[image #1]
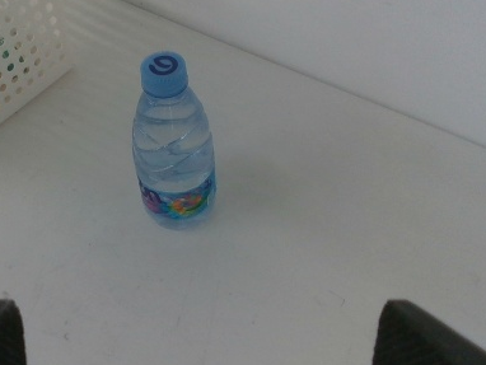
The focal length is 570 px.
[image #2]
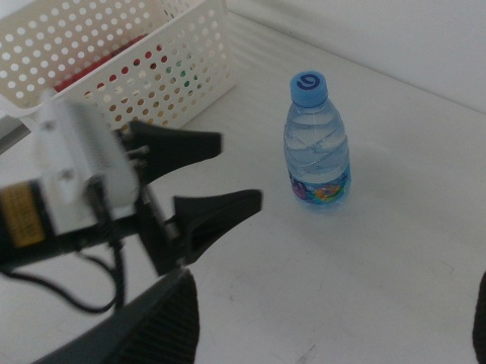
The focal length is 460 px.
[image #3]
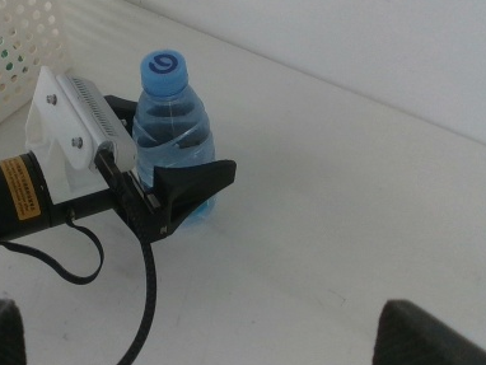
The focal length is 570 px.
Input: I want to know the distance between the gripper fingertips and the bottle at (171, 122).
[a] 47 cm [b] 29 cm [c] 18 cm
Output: [b]
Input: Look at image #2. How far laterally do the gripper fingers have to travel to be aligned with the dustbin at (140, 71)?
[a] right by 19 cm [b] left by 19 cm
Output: [b]
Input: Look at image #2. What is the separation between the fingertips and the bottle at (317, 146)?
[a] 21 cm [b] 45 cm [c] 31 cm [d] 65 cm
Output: [c]
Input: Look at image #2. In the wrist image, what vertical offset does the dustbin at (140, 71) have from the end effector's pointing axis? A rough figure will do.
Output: up by 1 cm
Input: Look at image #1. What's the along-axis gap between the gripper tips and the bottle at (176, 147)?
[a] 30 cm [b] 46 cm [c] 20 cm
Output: [a]
